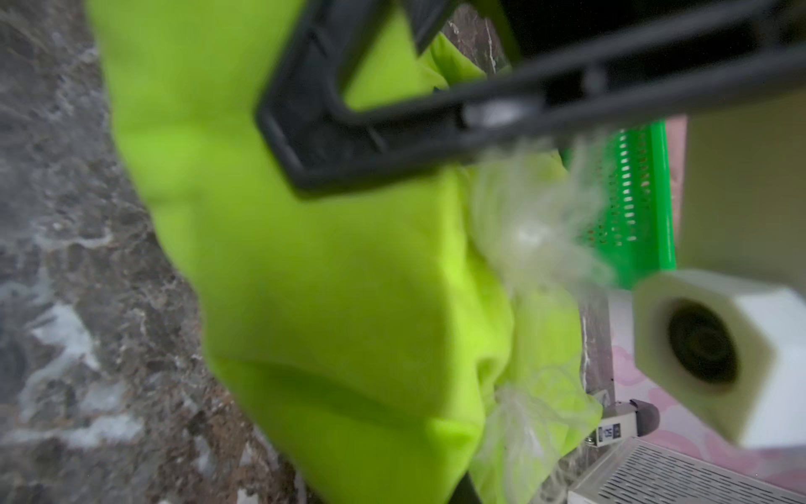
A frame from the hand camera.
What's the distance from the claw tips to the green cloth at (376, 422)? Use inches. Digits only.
1.2
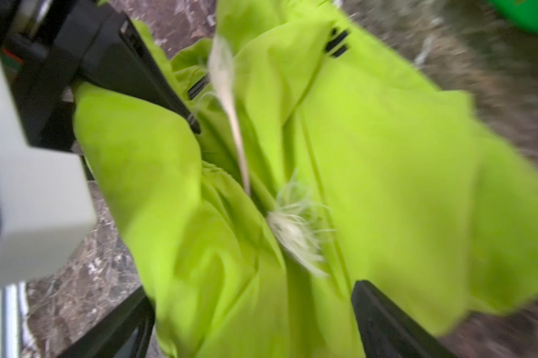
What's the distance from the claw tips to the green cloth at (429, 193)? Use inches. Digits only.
5.2
